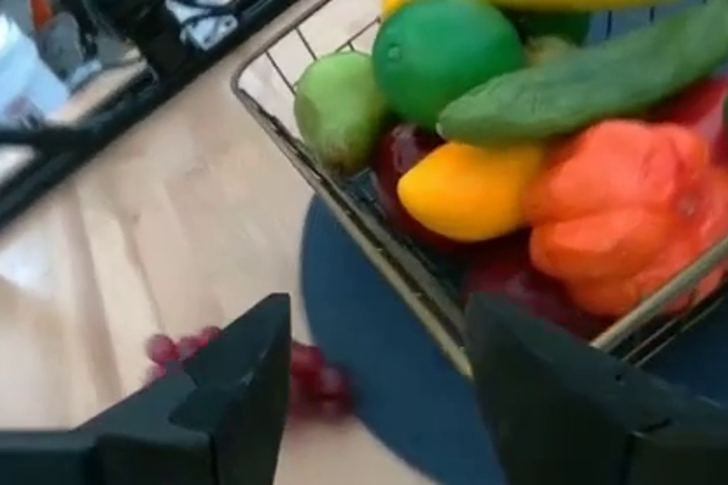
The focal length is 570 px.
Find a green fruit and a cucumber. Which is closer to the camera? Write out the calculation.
Green fruit: pixel (447, 41), depth ~ 26.2 cm
Cucumber: pixel (606, 81), depth ~ 23.1 cm
Comparison: 23.1 < 26.2
Answer: cucumber
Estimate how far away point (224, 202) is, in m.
0.499
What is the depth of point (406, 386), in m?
0.320
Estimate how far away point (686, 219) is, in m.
0.204
